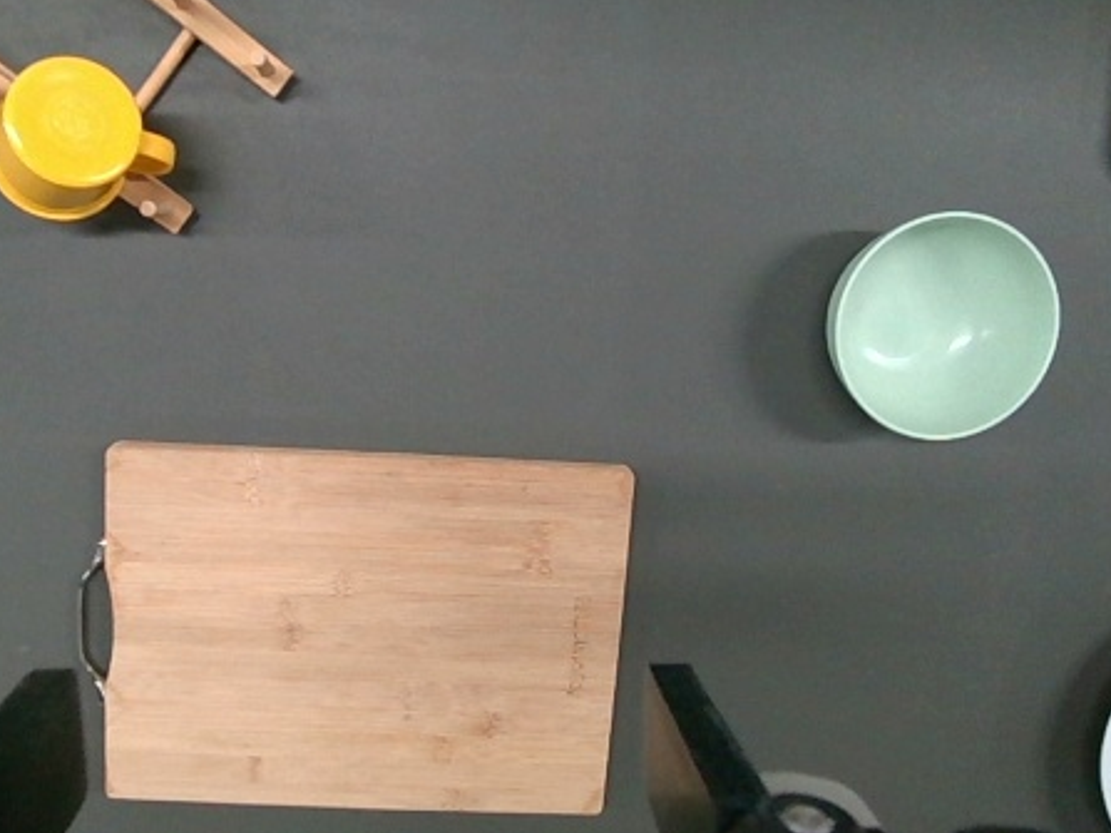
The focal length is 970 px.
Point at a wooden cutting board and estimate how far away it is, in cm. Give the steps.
Pixel: (356, 627)
Edge pixels: (115, 619), (617, 641)
Apparent size = sqrt((617 - 115)**2 + (641 - 619)**2) = 502 px
Real size ~ 32.3 cm
Distance from the camera = focal length * real size / apparent size = 970 * 32.3 / 502 = 62.4 cm
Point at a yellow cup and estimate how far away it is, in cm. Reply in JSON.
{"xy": [63, 140], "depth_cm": 47.6}
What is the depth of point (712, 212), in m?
0.60
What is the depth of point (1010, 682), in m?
0.65
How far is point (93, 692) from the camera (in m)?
0.63
